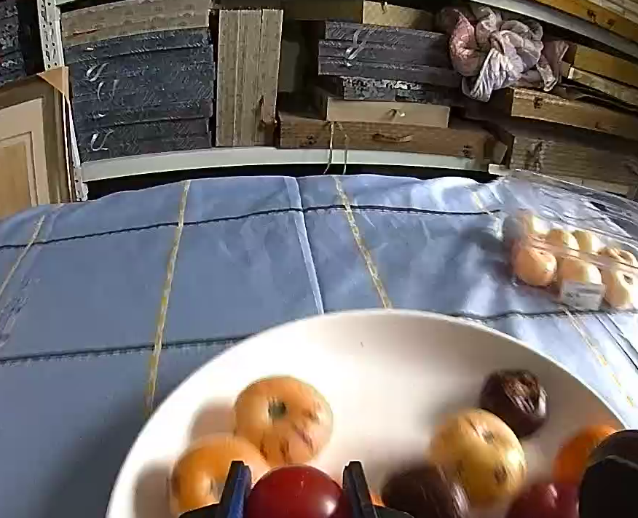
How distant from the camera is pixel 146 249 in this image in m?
0.367

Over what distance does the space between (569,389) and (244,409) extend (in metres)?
0.177

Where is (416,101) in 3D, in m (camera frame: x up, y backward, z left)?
(0.450, -1.183, -0.270)

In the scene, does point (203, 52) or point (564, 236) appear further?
point (203, 52)

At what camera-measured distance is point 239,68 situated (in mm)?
1111

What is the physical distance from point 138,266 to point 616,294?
0.408 m

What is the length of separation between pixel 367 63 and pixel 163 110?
0.547 metres

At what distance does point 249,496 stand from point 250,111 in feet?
3.909

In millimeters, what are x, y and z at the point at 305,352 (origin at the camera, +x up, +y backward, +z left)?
(-49, -234, 7)

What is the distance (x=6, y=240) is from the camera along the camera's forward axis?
38.2 centimetres

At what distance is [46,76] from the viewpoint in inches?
36.14

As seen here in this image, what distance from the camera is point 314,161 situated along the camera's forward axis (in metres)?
1.224

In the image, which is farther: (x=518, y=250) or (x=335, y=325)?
(x=518, y=250)

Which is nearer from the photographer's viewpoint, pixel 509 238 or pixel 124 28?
pixel 509 238

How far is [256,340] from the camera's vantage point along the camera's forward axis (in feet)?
0.745

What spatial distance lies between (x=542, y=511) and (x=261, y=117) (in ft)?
3.898

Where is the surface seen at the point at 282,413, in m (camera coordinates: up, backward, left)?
(-0.066, -0.184, 0.015)

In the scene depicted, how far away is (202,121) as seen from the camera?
116.1 centimetres

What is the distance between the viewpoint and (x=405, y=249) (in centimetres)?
38.4

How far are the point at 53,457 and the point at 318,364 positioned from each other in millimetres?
155

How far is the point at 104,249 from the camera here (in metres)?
0.368

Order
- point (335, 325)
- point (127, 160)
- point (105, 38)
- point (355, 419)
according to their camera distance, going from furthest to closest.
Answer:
point (127, 160)
point (105, 38)
point (335, 325)
point (355, 419)

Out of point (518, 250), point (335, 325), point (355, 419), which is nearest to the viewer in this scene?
point (355, 419)
